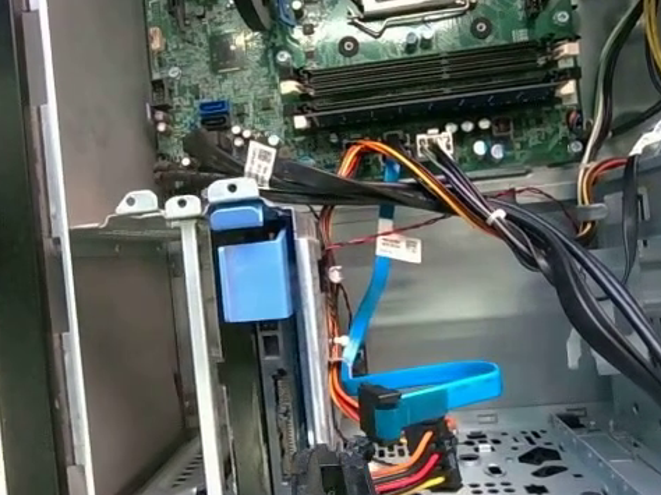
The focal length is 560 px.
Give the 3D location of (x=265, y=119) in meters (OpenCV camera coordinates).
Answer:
(-0.038, -0.076, 0.326)

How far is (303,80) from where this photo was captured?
0.31 m

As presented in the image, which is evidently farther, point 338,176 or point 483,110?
point 483,110

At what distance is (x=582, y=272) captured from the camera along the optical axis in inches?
9.41

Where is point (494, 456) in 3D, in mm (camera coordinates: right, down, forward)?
(85, 108, 289)

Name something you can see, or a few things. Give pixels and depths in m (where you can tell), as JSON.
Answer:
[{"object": "bundled power leads", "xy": [410, 476], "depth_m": 0.173}, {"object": "blue data cable", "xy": [423, 385]}]

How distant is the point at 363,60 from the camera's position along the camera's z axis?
0.32 metres

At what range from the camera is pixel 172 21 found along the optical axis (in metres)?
0.33

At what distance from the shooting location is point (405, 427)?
19.0 cm

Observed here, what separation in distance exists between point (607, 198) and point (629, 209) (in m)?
0.04

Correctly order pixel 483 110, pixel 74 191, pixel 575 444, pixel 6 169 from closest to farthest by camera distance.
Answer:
pixel 6 169 → pixel 74 191 → pixel 575 444 → pixel 483 110

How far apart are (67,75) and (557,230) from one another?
9.07 inches

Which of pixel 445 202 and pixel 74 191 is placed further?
pixel 445 202

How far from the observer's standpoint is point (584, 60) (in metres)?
0.32

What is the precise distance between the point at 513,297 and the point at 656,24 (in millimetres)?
160

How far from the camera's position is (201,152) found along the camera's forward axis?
0.28 meters

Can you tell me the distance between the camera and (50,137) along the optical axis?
0.582 ft

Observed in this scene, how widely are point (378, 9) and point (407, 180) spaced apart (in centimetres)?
10.2
